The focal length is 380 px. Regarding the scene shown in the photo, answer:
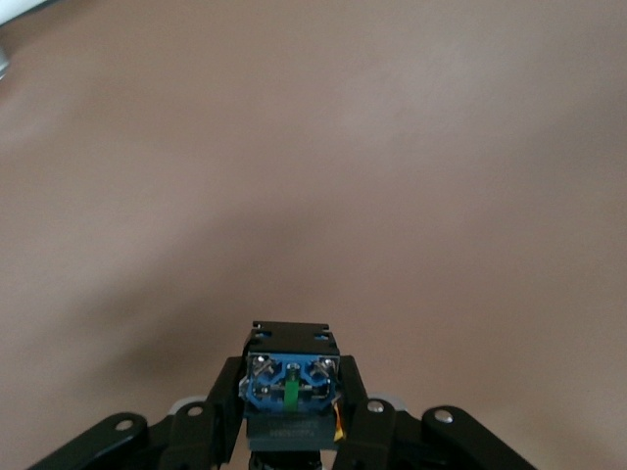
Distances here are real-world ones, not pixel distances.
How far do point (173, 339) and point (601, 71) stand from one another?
62.9cm

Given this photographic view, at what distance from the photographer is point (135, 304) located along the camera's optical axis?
50.6 centimetres

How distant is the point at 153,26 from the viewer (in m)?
0.438

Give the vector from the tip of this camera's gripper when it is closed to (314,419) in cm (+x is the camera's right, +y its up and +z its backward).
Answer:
(1.0, -0.8, 2.5)

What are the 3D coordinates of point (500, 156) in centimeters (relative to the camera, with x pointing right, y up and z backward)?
(22.6, 9.9, -46.2)

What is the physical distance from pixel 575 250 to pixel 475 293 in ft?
0.451

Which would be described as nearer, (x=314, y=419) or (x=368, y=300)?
(x=314, y=419)

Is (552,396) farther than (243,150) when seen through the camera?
Yes

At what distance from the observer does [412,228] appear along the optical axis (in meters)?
0.482

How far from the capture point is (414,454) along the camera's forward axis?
0.340 ft

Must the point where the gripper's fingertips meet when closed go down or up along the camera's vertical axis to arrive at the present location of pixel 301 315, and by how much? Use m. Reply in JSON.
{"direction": "down", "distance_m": 0.046}

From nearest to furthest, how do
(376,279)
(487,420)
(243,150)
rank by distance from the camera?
(243,150) → (376,279) → (487,420)

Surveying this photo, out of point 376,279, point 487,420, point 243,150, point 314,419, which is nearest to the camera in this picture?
point 314,419

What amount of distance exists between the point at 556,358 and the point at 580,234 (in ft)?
0.570

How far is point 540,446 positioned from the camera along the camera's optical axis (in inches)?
21.31

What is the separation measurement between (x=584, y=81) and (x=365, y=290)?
362mm

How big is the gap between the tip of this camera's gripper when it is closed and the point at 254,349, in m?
0.033

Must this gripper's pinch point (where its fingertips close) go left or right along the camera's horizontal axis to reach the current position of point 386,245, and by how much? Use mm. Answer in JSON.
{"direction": "right", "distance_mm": 101}

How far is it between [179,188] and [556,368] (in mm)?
560

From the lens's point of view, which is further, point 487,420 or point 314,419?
point 487,420

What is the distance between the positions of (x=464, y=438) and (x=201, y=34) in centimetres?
47.9

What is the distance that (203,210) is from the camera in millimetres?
480

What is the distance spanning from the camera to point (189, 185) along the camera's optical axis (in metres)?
0.474

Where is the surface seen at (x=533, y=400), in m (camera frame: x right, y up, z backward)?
(0.306, -0.231, -0.527)

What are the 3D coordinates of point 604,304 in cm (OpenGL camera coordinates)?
(38.3, -9.0, -49.8)

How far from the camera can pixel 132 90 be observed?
45.2 cm

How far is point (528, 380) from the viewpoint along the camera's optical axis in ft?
1.708
